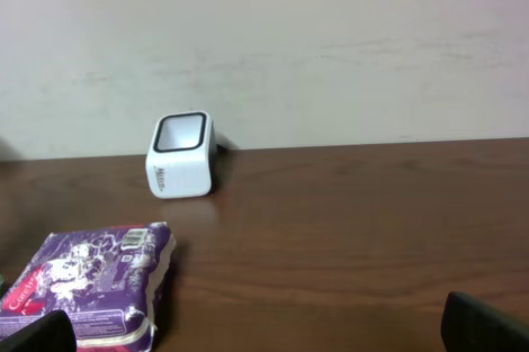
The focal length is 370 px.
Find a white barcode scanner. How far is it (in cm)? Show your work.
Location: (181, 151)
Edge pixels: (146, 155), (213, 155)
Size in the image = 213 - 146 = 67 px
Physical size: about 9.1 cm
Distance = focal length * physical size / size in the image = 370 * 9.1 / 67 = 50.3 cm
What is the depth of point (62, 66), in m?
0.620
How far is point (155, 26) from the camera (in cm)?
55.6
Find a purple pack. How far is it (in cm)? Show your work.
Location: (91, 276)
Edge pixels: (3, 296), (160, 287)
Size in the image = sqrt((160 - 3)^2 + (296 - 287)^2) = 157 px
Physical size: about 12.6 cm
Distance = focal length * physical size / size in the image = 370 * 12.6 / 157 = 29.7 cm
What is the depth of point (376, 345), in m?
0.276
